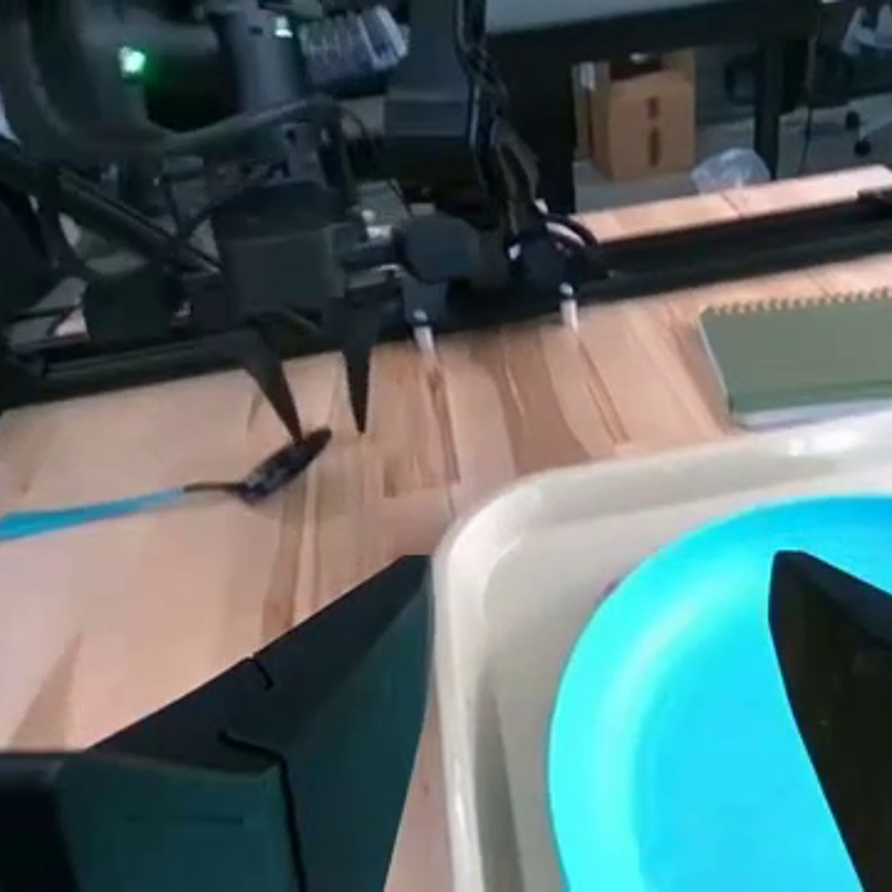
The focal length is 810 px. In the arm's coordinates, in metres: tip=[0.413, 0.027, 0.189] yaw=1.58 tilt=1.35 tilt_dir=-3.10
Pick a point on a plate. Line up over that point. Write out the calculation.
Plate: at (719, 682)
Spot straight below the gripper: below the picture
Error right in the picture ≈ 0.040 m
Error up in the picture ≈ 0.131 m
Picture right, in the arm's axes = (cos(yaw), sin(yaw)) = (cos(1.58), sin(1.58)) = (-0.009, 1.000)
Picture up, in the arm's axes = (-sin(yaw), cos(yaw)) = (-1.000, -0.009)
Move = error right × picture right + error up × picture up = 0.040 × (-0.009, 1.000) + 0.131 × (-1.000, -0.009) = (-0.131, 0.039) m
New position = tip + move = (0.413, 0.027) + (-0.131, 0.039) = (0.282, 0.066) m
Distance to move = √((-0.131)² + 0.039²) = 0.137 m
Lined up before moving (within 0.02 m)? 0.137 ≥ 0.02, so no
